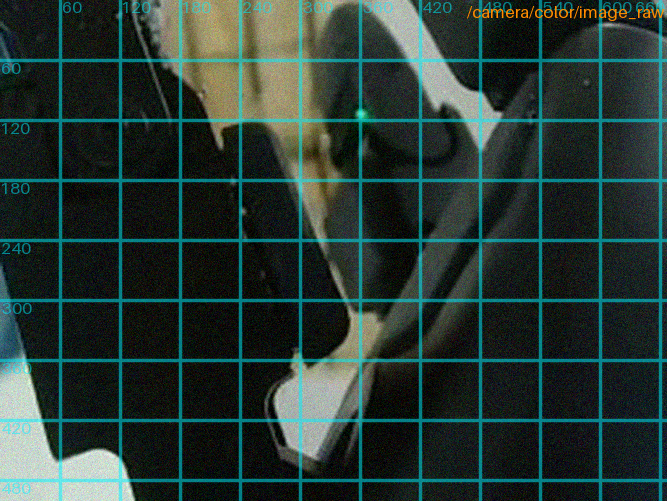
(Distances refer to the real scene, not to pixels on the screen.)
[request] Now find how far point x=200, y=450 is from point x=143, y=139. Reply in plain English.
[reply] Roughly 0.029 metres.
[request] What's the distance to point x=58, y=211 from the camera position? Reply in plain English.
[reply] I'd estimate 0.073 metres.
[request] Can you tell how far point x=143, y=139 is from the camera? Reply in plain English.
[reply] Point x=143, y=139 sits about 0.074 metres away.
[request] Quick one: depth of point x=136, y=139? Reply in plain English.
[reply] Maybe 0.074 metres.
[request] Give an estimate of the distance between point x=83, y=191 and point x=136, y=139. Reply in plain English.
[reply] Approximately 0.007 metres.
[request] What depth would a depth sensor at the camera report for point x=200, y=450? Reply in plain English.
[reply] Looks like 0.070 metres.
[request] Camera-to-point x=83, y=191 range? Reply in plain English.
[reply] Close to 0.073 metres.
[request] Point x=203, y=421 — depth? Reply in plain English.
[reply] Looks like 0.070 metres.
